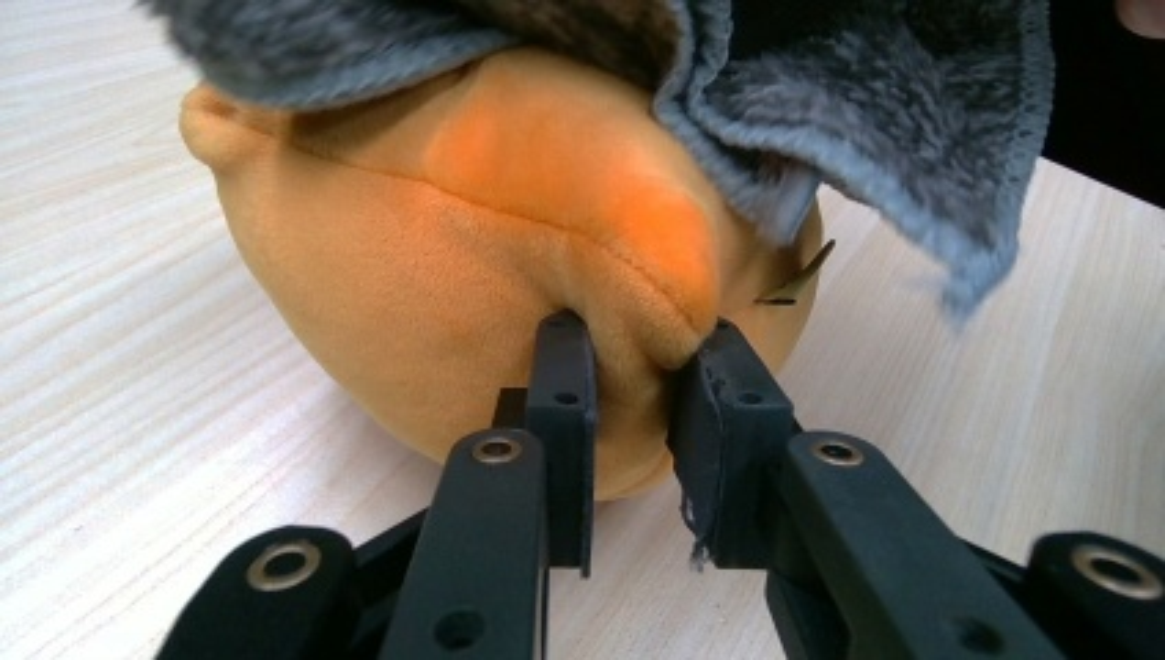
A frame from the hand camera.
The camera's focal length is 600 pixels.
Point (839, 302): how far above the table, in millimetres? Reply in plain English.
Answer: Measured up from the table, point (839, 302) is at 0 mm.
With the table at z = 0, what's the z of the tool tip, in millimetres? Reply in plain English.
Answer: The fingertips are 67 mm off the table.
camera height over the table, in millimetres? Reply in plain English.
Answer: The lens's height over the table is 155 mm.
